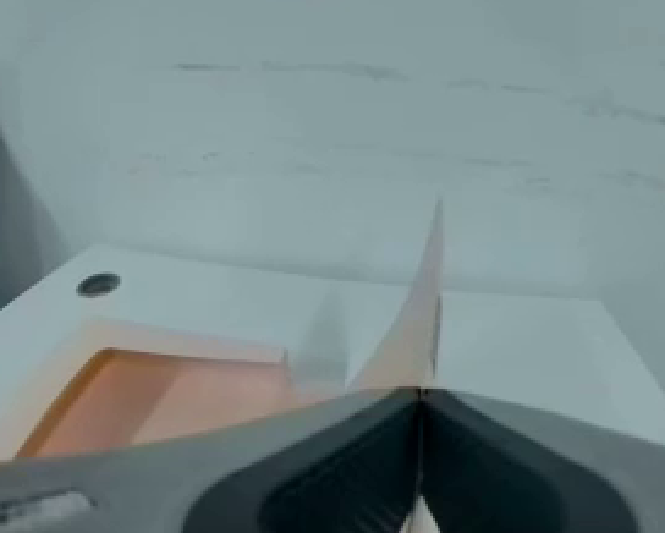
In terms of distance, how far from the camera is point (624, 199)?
0.434m

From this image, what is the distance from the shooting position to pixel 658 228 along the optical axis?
0.440 metres

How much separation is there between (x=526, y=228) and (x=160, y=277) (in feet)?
1.860

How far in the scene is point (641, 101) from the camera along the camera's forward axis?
0.360 metres

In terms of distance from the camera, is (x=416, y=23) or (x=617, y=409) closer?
(x=617, y=409)

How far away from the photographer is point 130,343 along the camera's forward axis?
14.75 inches

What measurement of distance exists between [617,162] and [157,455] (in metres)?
0.584

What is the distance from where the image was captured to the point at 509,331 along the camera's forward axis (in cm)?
46.8

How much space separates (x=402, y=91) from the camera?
441mm

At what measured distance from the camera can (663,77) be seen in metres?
0.333

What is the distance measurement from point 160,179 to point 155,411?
36.5cm

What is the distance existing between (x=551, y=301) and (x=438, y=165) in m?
0.283

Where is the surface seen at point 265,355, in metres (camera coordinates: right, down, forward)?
(-0.067, 0.088, 0.374)

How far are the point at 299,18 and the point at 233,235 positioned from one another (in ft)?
1.121

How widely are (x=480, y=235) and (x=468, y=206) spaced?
2.04 inches

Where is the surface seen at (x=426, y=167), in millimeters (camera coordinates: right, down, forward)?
(127, -136, 484)

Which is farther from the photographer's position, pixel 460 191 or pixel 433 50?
pixel 460 191

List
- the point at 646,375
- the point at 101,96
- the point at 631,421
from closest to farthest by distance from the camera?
the point at 631,421, the point at 646,375, the point at 101,96

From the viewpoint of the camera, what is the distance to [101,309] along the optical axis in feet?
1.677

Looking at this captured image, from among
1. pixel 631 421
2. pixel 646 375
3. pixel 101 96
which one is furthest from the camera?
pixel 101 96

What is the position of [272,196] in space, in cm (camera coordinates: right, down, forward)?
(-9.1, -10.2, 55.6)

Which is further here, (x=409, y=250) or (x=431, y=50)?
(x=409, y=250)

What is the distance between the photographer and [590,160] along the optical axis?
42.1 cm
